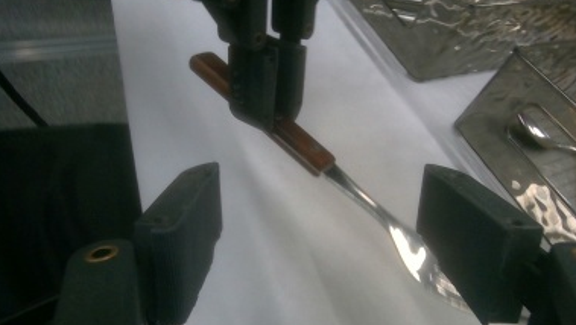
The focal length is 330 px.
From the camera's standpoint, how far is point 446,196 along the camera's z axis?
3.38 inches

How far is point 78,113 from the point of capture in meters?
0.988

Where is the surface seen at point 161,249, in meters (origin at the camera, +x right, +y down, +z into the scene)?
(-0.025, 0.017, 0.065)

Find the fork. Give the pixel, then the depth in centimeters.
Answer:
[392,231], 20.3 centimeters

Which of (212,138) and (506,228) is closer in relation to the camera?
(506,228)

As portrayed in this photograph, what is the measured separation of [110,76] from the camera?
3.587 feet

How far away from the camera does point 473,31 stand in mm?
268

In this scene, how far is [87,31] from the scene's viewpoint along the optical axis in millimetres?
1189

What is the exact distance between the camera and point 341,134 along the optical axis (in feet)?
0.813

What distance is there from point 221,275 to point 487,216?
0.454ft

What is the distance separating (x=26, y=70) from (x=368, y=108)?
1208 millimetres

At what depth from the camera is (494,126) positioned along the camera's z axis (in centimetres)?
23.8

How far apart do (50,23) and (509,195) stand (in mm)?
1469

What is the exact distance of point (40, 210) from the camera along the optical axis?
233 millimetres

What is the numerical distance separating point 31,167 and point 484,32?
383mm

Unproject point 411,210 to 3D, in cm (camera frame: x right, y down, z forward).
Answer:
(8.2, 3.2, 21.9)

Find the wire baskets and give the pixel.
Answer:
[500,26]

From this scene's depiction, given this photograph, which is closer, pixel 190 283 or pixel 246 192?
pixel 190 283

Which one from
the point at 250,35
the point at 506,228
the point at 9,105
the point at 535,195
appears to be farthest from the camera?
the point at 9,105
